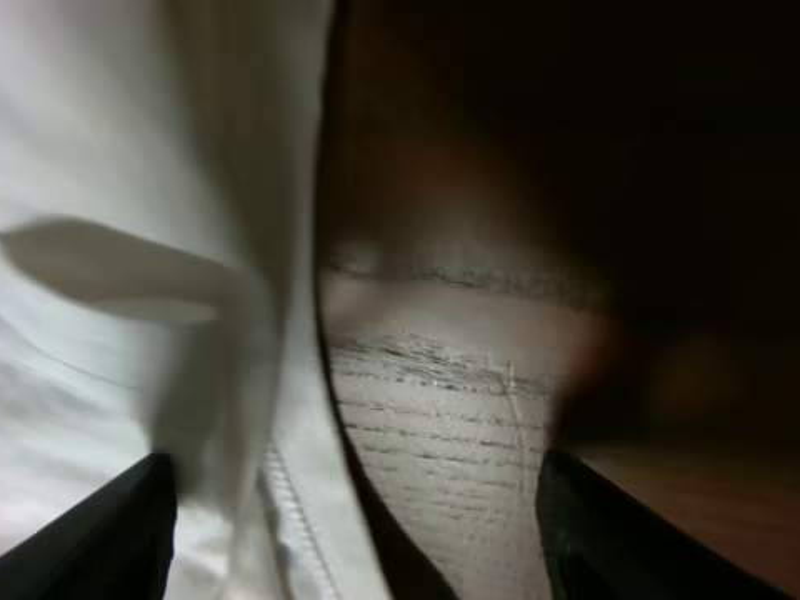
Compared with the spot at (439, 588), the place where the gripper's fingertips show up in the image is higher.
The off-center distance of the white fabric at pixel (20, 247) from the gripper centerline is 2.0 in to the left.
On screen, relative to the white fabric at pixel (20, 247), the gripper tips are lower.
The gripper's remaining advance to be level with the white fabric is 0.3 in.
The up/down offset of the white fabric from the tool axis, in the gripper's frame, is 1.7 in up.
